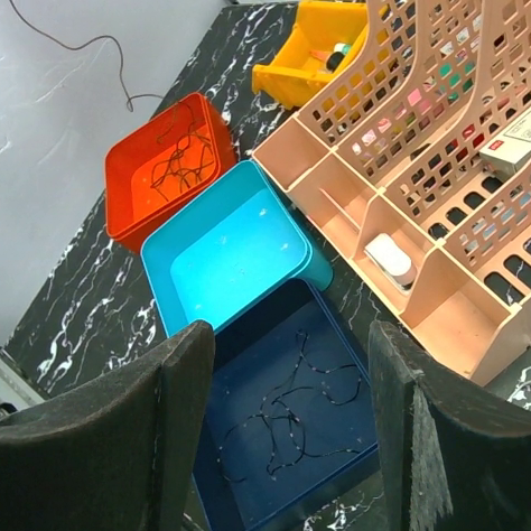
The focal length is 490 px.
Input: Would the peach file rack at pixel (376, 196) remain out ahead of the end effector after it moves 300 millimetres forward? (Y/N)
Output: N.
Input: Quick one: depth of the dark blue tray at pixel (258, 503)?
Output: Around 452 millimetres.
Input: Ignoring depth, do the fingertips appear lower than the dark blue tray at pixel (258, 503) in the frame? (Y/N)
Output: N.
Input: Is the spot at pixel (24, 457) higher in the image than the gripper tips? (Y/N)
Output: N.
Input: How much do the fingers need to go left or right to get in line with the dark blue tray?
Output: Left by 43 millimetres.
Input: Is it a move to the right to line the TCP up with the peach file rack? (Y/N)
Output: Y.
